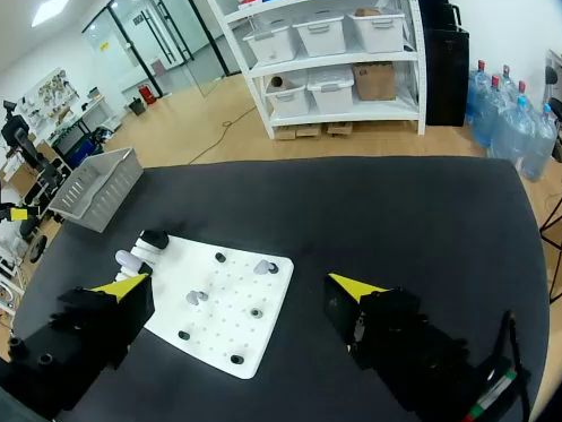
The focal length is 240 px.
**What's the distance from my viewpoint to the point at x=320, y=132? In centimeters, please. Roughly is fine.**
169 cm.

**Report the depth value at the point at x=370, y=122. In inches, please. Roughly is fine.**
64 in.

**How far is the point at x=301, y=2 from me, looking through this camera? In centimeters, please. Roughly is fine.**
121 cm.

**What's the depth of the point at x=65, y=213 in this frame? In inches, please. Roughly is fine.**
18 in.

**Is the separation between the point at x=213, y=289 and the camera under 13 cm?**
Nope.

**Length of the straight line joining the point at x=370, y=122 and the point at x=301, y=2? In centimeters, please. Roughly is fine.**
103 cm.

